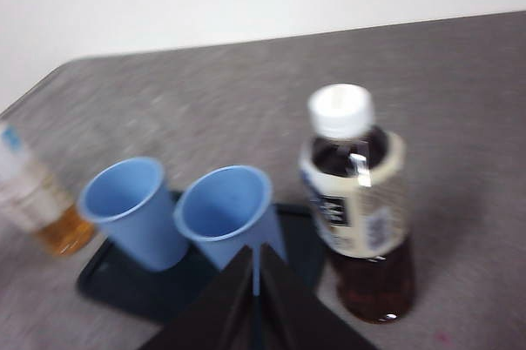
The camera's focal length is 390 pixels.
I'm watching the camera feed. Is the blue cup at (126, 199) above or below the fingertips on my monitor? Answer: Above
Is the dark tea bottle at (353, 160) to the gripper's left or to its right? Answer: Right
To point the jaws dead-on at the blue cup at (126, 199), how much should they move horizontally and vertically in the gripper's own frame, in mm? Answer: Left: 138 mm and down: 118 mm
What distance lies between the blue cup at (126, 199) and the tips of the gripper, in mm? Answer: 331 mm
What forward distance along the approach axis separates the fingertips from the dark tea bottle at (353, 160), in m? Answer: 0.108 m
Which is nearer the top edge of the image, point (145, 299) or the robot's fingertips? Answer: The robot's fingertips
